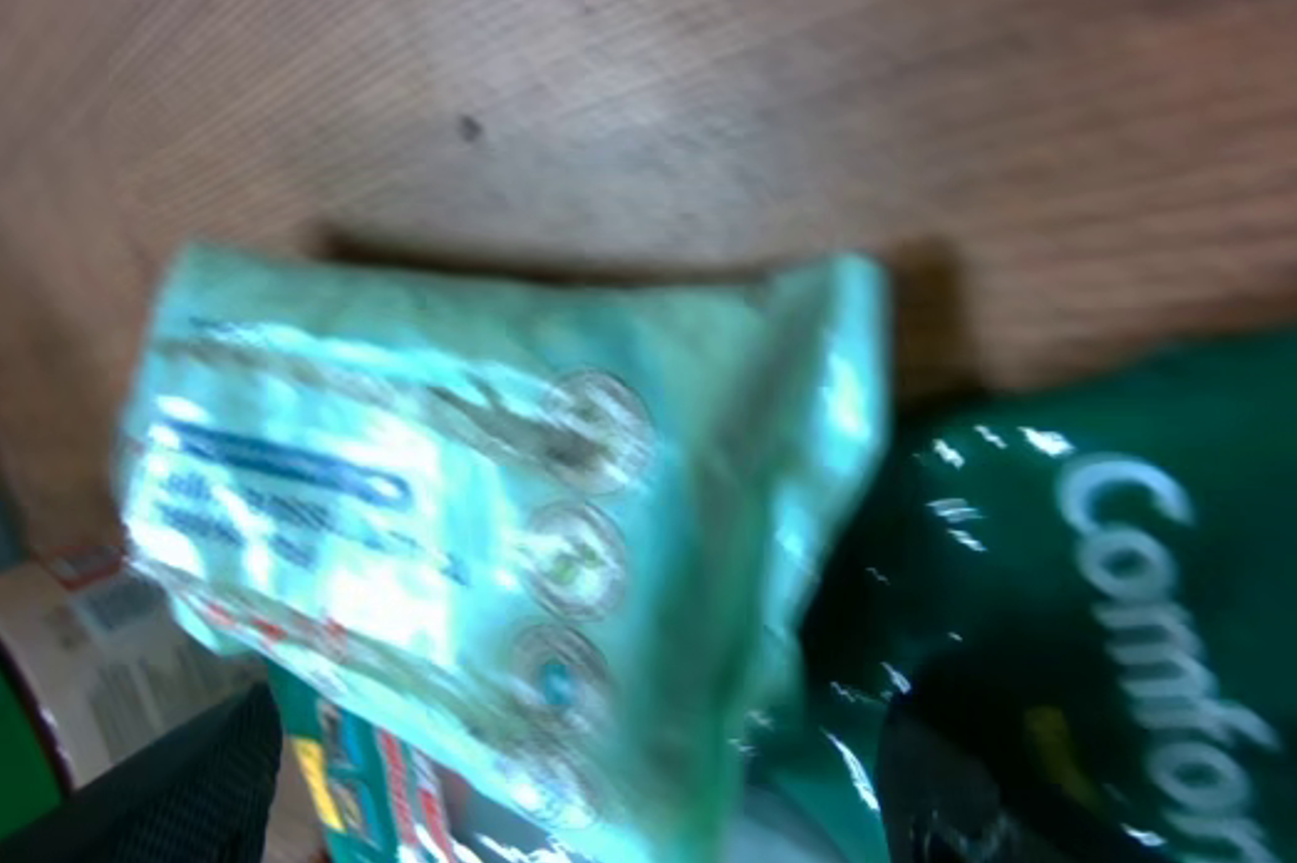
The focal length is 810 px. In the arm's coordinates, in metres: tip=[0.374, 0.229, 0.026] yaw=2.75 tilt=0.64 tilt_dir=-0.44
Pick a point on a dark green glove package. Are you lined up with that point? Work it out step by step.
Dark green glove package: at (1132, 588)
Where the gripper would land if it went straight down: (581, 723)
Gap right in the image ≈ 0.048 m
Gap up in the image ≈ 0.023 m
Image right, in the arm's axes = (cos(yaw), sin(yaw)) = (cos(2.75), sin(2.75)) = (-0.924, 0.382)
Image up, in the arm's axes = (-sin(yaw), cos(yaw)) = (-0.382, -0.924)
Move = gap right · image right + gap up · image up = 0.048 · (-0.924, 0.382) + 0.023 · (-0.382, -0.924) = (-0.053, -0.003) m
New position = tip + move = (0.374, 0.229) + (-0.053, -0.003) = (0.321, 0.226) m
Length of the move = √((-0.053)² + (-0.003)²) = 0.053 m
Lined up (within 0.02 m)? 0.053 ≥ 0.02, so no
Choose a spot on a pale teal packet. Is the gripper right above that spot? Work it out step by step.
Pale teal packet: at (462, 512)
Where the gripper would land if it went straight down: (581, 723)
Gap right in the image ≈ -0.020 m
Gap up in the image ≈ 0.021 m
Image right, in the arm's axes = (cos(yaw), sin(yaw)) = (cos(2.75), sin(2.75)) = (-0.924, 0.382)
Image up, in the arm's axes = (-sin(yaw), cos(yaw)) = (-0.382, -0.924)
Move = gap right · image right + gap up · image up = -0.020 · (-0.924, 0.382) + 0.021 · (-0.382, -0.924) = (0.010, -0.027) m
New position = tip + move = (0.374, 0.229) + (0.010, -0.027) = (0.384, 0.202) m
Length of the move = √(0.010² + (-0.027)²) = 0.029 m
Lined up (within 0.02 m)? 0.029 ≥ 0.02, so no
